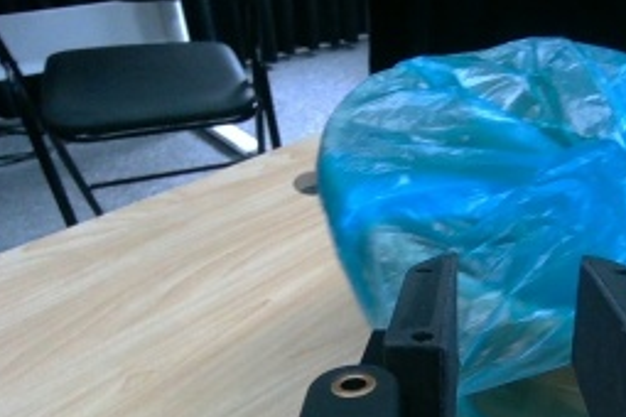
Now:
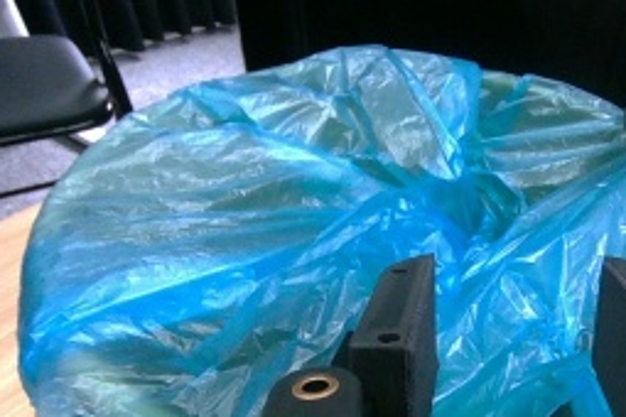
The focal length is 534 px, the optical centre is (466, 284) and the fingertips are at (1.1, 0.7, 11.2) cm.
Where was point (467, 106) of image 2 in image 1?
out of view
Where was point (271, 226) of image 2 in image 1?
[493, 162]
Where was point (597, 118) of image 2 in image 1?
out of view
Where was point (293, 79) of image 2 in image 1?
[491, 60]
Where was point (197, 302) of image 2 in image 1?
[455, 205]
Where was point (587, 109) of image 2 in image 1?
out of view
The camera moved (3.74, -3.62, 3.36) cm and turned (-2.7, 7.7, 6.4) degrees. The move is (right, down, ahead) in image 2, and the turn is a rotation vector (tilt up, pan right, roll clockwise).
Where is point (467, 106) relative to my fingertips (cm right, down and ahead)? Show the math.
Same point in image 1: out of view, so can't triangulate
Depth by eye ≈ 22.7 cm
Right of the camera = (x - centre x) · depth / focal length = (467 - 466) · 22.7 / 534 = 0.0 cm
Down from the camera = (y - centre y) · depth / focal length = (106 - 284) · 22.7 / 534 = -7.6 cm
From the fingertips = (right, down, depth) - fingertips = (0.0, -7.6, 22.7) - (1.1, 0.7, 11.2) = (-1.1, -8.3, 11.5) cm
If I closed now, would that point be between the fingertips? no
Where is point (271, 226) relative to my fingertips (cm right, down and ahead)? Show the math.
Same point in image 1: (493, 162)
Lens distortion: small
Without the rotation = (493, 162) rotated by (2.7, -7.7, -6.4) degrees = (406, 136)
Disparity in x = 406 - 271 = 135 px
Pixels from centre = 406 - 466 = -60 px
Depth = (focal length · move right - pixels from centre · move ahead) / disparity = (534 · 3.74 - (-60) · 3.36) / 135 = (1997.16 - (-201.6)) / 135 = 2198.76 / 135 = 16.3 cm
Right of the camera = (x - centre x) · depth / focal length = (271 - 466) · 16.3 / 534 = -6.0 cm
Down from the camera = (y - centre y) · depth / focal length = (226 - 284) · 16.3 / 534 = -1.8 cm
From the fingertips = (right, down, depth) - fingertips = (-6.0, -1.8, 16.3) - (1.1, 0.7, 11.2) = (-7.1, -2.5, 5.1) cm
If I closed now, would that point be between the fingertips? no
